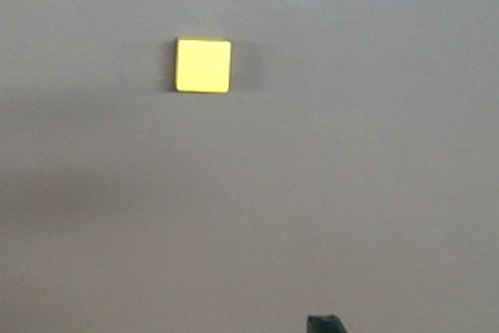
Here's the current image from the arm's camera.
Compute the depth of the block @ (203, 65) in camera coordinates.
Estimated at 61.7cm.
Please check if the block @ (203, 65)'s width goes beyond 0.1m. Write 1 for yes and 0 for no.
0
